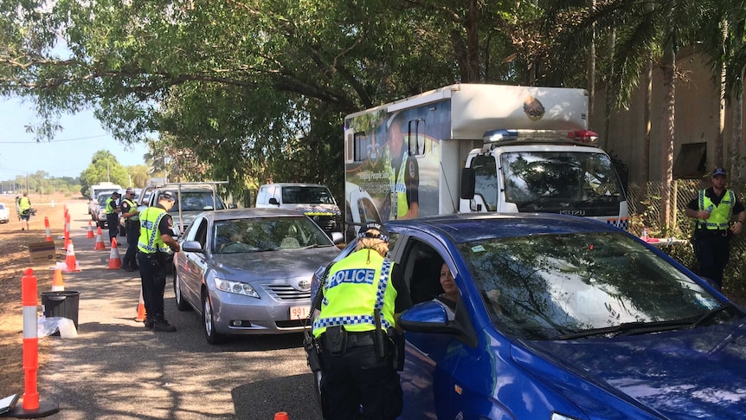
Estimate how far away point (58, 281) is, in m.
9.64
